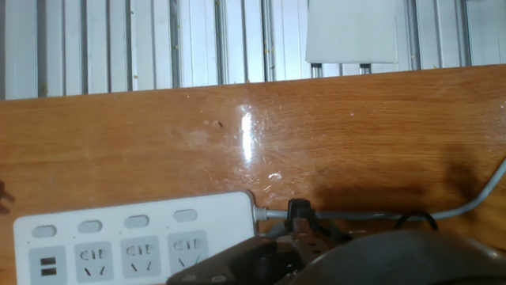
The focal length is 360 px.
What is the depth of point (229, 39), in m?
0.35
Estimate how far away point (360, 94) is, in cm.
33.4
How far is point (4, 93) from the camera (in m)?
0.36
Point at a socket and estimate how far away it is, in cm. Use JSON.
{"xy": [141, 264], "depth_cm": 30.8}
